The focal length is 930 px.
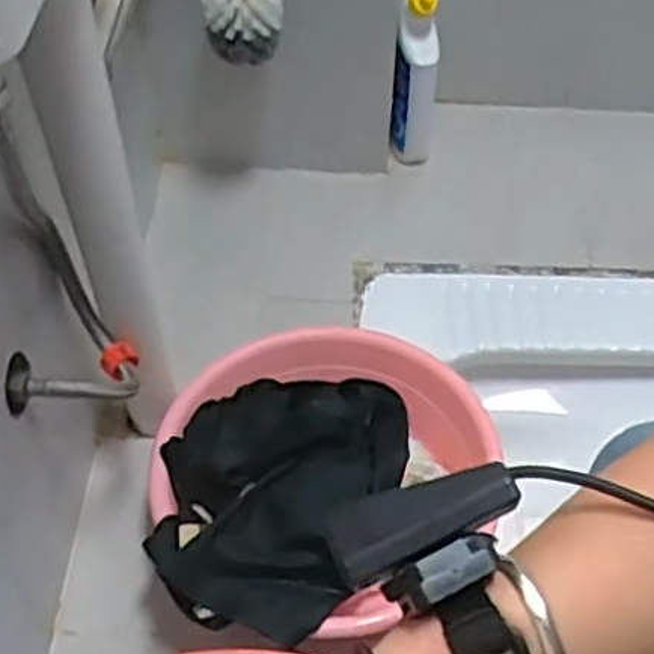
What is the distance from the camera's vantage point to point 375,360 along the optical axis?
2.910 ft

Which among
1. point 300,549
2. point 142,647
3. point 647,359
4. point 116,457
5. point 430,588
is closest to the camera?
point 430,588

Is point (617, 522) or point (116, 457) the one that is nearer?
point (617, 522)

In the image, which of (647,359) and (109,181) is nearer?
(109,181)

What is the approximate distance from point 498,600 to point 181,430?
552 millimetres

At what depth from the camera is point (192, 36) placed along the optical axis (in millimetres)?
1034

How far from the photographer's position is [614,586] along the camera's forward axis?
0.329m

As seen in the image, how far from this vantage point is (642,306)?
1.034 meters

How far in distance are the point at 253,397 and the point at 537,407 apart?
368 mm

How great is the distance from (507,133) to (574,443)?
43.0 centimetres

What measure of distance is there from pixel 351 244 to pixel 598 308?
34.5 centimetres

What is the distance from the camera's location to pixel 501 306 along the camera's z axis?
1.046 metres

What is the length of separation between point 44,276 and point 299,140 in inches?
17.96

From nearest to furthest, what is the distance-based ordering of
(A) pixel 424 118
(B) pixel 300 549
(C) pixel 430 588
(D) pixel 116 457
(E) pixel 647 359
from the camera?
(C) pixel 430 588
(B) pixel 300 549
(D) pixel 116 457
(E) pixel 647 359
(A) pixel 424 118

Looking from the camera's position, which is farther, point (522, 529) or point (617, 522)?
point (522, 529)

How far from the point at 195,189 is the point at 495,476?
889mm

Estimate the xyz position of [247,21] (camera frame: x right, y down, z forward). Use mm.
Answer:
(-76, -301, 943)

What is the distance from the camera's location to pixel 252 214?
1190 mm

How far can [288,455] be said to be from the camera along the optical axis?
2.473ft

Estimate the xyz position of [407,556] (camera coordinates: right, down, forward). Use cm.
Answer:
(2.9, 8.1, 32.3)

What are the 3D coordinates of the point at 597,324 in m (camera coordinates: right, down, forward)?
(0.304, -0.002, 1.023)

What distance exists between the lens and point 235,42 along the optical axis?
0.951m

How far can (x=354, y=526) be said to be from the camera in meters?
0.330
